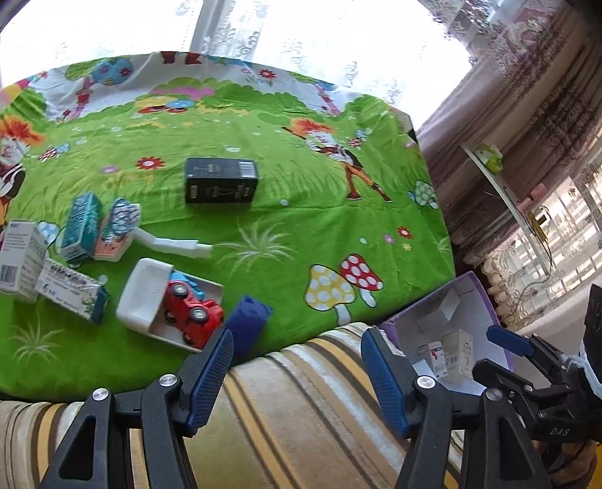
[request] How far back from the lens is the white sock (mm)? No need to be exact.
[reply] The camera can't see the white sock from here.
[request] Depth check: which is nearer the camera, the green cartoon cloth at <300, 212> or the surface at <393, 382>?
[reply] Going with the surface at <393, 382>.
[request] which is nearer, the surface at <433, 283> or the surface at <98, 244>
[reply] Should be the surface at <98, 244>.
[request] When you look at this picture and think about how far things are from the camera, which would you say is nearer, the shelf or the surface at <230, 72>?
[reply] It looks like the surface at <230, 72> is nearer.
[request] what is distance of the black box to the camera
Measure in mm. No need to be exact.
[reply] 258 mm or so.
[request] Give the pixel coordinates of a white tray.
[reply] <145, 297>
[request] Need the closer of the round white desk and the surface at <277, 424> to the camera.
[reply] There isn't a round white desk in this view.
